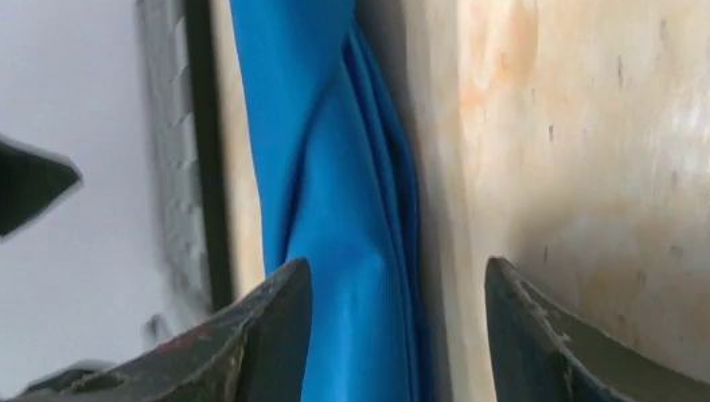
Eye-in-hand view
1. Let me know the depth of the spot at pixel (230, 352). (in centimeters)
It's roughly 8.9 centimeters from the lens.
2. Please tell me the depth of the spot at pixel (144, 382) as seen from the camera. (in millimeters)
Roughly 76 millimeters.
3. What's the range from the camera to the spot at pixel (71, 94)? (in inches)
Estimated at 29.4 inches.
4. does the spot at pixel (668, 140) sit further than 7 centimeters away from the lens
Yes
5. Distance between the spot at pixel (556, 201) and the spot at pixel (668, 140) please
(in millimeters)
Best guess: 32 millimeters.
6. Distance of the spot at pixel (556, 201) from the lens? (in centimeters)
Roughly 12.8 centimeters.
